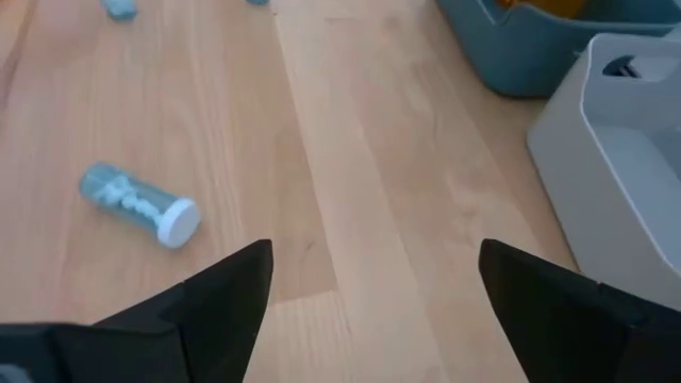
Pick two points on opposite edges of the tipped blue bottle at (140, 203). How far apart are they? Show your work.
Physical size: about 6.6 cm
Endpoints: (83, 175), (195, 231)
Size in pixels = sqrt((195 - 83)^2 + (231 - 175)^2) = 125 px
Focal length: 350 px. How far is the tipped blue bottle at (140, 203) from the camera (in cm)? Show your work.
Distance = focal length * physical size / size in pixels = 350 * 6.6 / 125 = 18.5 cm
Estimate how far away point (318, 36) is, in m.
0.307
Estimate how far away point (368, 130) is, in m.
0.259
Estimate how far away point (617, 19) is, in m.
0.291
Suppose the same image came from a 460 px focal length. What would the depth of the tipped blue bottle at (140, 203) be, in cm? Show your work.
Distance = focal length * physical size / size in pixels = 460 * 6.6 / 125 = 24.3 cm
